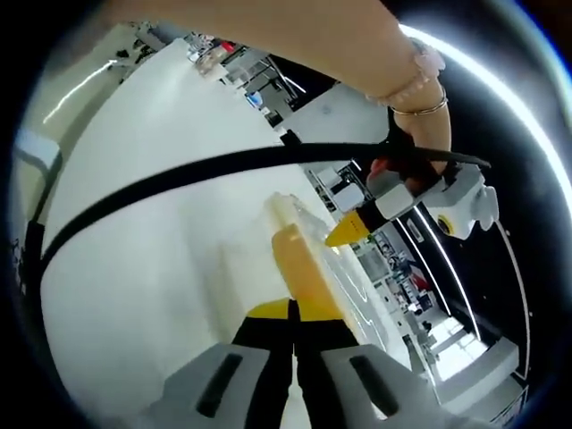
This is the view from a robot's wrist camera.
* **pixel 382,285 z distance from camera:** 7.2 feet
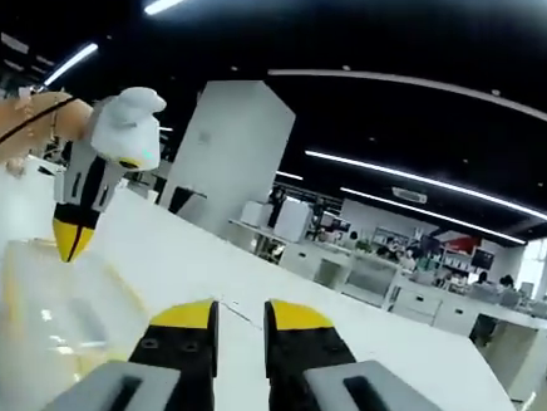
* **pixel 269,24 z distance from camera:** 7.1 feet
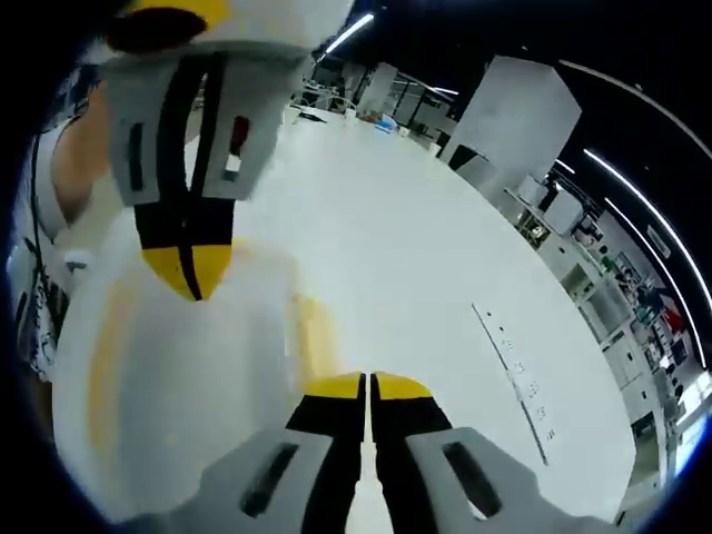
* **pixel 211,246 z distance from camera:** 0.3 feet
